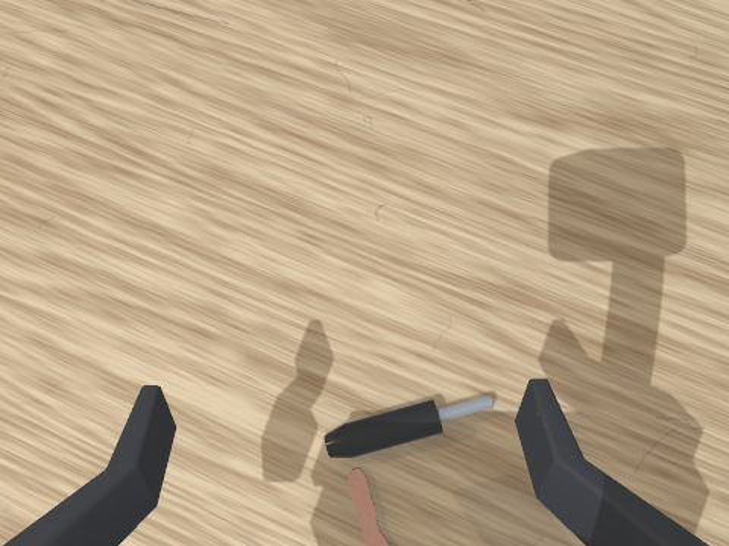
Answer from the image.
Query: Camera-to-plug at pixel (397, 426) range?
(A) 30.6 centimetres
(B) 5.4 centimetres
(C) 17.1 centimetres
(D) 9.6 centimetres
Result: C
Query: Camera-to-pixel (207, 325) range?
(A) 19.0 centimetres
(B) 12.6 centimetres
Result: A
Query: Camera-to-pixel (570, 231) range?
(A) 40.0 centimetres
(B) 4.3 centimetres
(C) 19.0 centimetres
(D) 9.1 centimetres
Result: C
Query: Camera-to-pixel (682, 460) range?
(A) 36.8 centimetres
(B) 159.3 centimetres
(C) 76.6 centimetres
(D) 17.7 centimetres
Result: D
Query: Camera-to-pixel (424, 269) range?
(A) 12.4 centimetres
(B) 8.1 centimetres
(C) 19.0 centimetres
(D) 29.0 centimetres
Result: C
